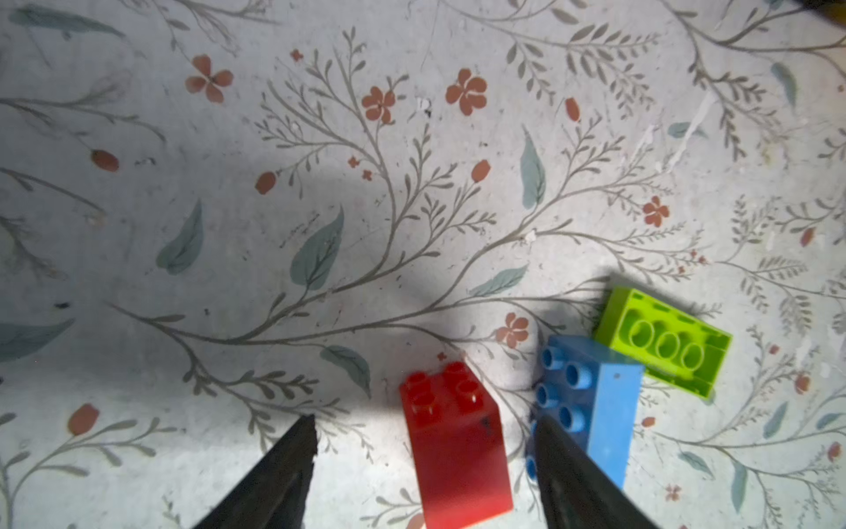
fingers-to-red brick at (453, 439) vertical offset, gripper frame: 0.4cm down
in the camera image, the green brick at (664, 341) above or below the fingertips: Above
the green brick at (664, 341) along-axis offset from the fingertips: 4.7cm
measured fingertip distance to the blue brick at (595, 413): 6.4cm
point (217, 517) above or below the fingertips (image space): Below
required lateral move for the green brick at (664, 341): Right
